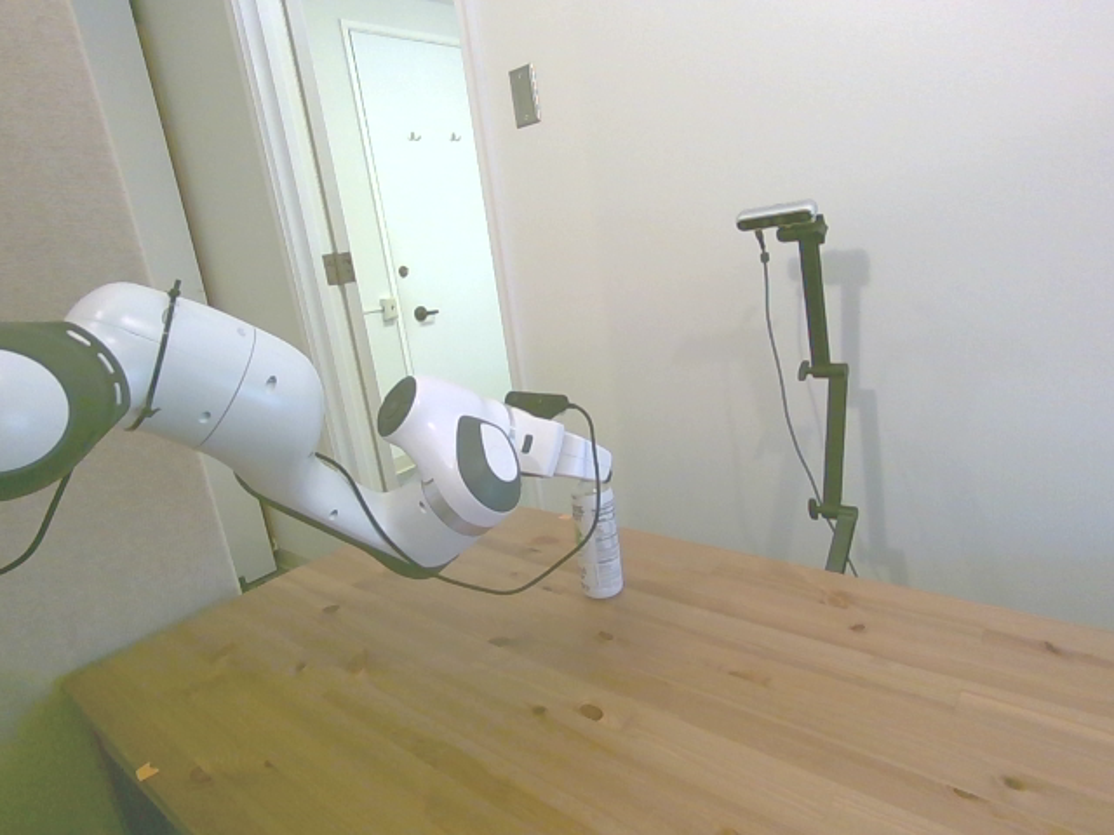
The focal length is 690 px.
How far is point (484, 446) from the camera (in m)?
0.749
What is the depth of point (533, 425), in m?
0.781
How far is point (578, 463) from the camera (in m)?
0.782
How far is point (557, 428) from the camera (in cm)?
76.9
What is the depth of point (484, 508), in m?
0.728
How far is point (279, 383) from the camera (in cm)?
57.1
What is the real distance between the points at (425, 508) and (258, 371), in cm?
21.6
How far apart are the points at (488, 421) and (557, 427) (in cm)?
7.8
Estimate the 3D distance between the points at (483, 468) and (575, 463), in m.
0.112
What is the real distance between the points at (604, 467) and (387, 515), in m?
0.252
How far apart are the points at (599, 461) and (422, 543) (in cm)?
22.2
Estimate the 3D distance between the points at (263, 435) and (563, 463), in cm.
33.2
